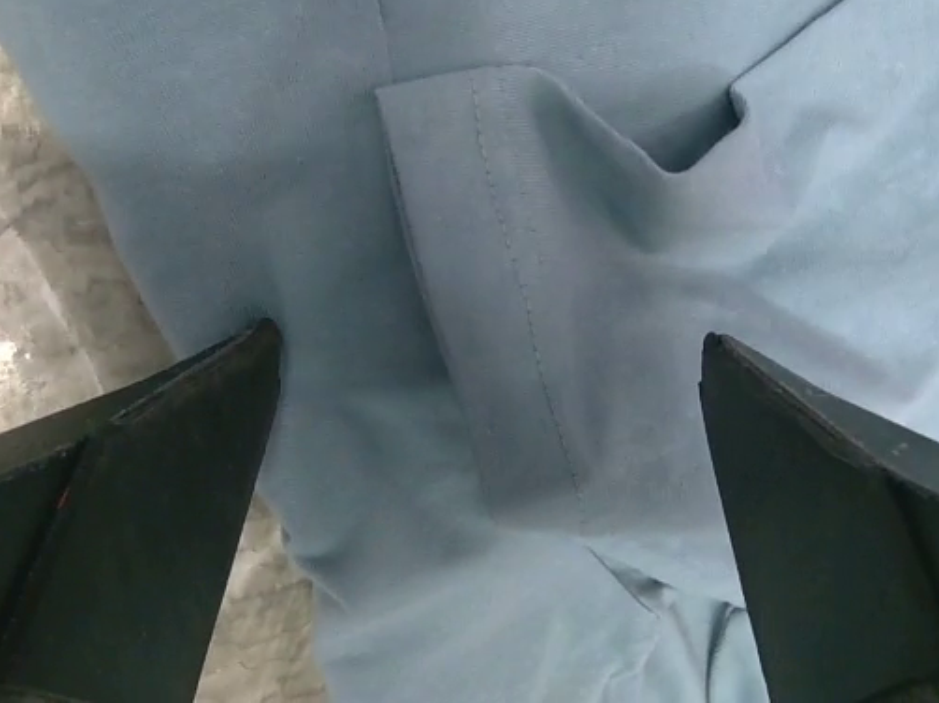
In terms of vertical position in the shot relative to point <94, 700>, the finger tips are further up.
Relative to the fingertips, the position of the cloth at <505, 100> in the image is higher.
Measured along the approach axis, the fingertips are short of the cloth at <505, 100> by 4.5 centimetres.
